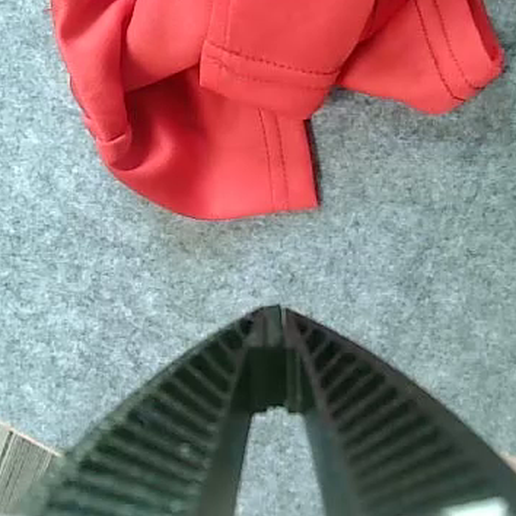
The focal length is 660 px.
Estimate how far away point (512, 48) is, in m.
0.243
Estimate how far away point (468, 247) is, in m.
0.252
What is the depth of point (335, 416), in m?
0.099
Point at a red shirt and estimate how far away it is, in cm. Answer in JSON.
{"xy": [280, 9], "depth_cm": 20.8}
